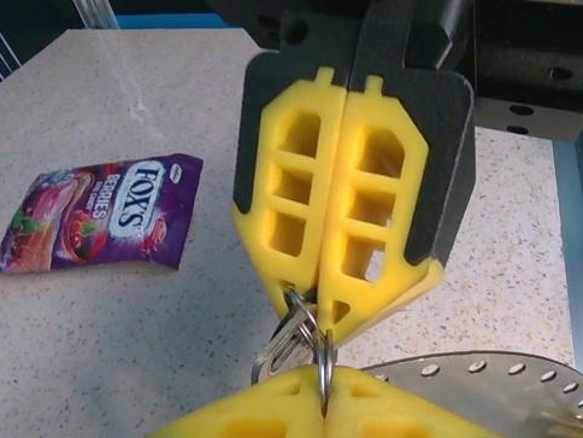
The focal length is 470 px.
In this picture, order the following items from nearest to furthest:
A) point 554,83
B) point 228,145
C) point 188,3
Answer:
point 554,83, point 228,145, point 188,3

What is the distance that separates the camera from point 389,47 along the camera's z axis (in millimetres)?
95

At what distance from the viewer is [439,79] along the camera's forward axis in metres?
0.091

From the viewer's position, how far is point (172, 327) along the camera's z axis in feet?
1.120

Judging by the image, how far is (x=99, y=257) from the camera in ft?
1.237

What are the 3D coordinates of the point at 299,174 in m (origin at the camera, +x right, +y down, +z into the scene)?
(0.002, -0.011, 0.112)

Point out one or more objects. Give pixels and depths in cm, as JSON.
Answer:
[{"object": "sweet packet", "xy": [102, 216], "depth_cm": 39.2}]

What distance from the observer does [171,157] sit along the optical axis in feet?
1.489

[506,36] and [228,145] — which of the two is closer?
[506,36]

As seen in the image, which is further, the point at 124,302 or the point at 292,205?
the point at 124,302

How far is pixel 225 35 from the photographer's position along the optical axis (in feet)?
2.186

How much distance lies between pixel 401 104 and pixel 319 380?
0.057 m

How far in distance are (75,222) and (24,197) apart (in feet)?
0.268

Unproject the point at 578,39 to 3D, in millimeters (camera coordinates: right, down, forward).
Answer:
(66, -41, 103)

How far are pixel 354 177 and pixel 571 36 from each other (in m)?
0.061

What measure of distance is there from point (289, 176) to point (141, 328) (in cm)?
27.0

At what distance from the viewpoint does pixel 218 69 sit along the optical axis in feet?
1.973

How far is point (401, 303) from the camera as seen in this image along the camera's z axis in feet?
0.347
